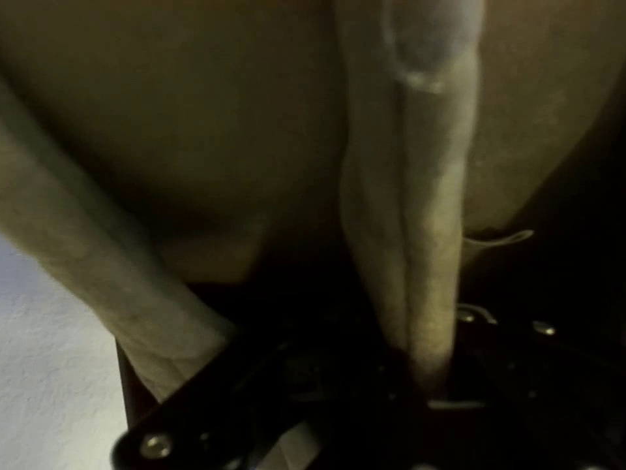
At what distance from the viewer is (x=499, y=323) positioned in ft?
0.407

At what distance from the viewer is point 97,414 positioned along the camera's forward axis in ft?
1.782

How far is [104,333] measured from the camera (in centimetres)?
60.1

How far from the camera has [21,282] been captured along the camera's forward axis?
54.4 cm

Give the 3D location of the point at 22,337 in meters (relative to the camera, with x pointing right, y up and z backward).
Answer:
(-0.314, -0.110, -0.516)

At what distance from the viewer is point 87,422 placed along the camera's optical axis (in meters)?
0.529

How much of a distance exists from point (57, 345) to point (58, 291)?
68 mm

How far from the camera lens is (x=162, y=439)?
8.5cm

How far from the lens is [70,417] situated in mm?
515

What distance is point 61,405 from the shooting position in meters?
0.515

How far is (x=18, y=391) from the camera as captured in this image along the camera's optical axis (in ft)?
1.595

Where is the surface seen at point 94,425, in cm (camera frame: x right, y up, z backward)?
(-24.4, -21.4, -53.5)

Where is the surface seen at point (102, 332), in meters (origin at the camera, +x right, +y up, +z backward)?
(-0.265, -0.123, -0.599)
